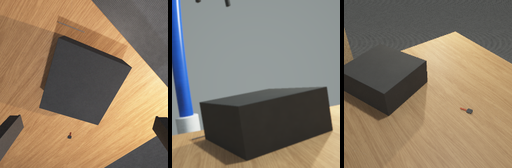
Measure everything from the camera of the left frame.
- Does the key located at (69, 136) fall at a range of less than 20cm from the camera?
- No
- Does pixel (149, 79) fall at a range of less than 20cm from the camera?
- No
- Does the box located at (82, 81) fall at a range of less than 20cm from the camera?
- No
